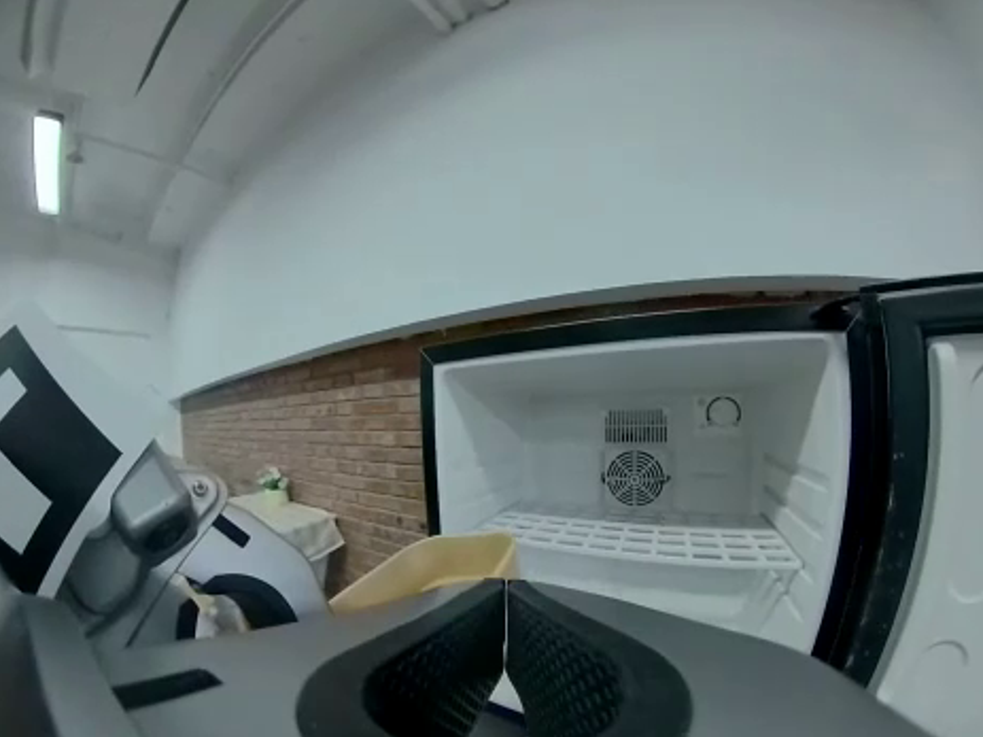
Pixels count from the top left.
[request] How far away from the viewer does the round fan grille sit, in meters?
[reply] 0.439 metres
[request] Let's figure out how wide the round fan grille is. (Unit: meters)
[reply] 0.083 metres
